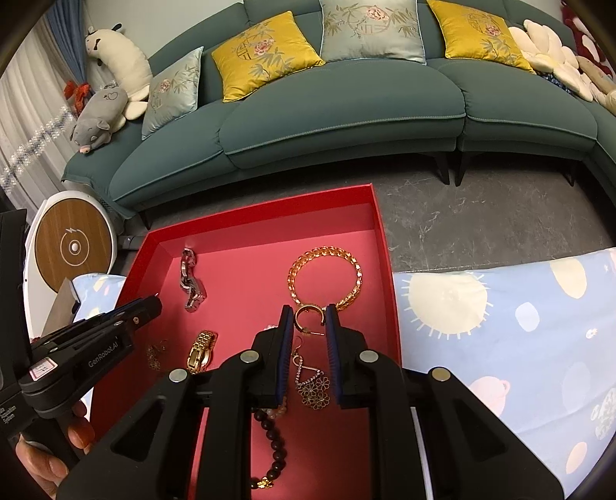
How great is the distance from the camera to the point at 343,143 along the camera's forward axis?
1.868 feet

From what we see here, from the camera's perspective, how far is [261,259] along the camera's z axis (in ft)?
0.697

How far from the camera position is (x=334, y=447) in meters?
0.106

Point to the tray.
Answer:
[385,269]

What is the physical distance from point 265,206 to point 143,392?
0.711 ft

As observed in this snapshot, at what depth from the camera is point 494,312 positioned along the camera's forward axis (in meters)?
0.124

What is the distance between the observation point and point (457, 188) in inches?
27.05

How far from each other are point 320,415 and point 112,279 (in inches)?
14.23

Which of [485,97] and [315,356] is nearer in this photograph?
[315,356]

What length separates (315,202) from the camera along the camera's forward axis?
0.179 metres

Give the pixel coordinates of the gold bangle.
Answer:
(327,277)

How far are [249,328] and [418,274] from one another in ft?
0.444

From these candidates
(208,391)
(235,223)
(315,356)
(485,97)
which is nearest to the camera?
(208,391)

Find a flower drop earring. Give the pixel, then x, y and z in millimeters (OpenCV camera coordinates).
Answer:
[314, 387], at (4, 88, 134)

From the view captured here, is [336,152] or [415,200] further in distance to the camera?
[415,200]

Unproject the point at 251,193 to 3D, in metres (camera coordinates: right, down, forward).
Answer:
(-0.241, -0.238, 0.968)

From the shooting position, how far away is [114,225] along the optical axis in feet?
3.114

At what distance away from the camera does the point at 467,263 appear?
1.750 feet

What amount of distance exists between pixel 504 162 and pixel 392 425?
3.616ft

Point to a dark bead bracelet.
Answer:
(275, 442)

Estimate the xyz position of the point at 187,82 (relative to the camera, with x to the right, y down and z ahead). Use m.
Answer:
(-0.549, -0.759, 0.769)
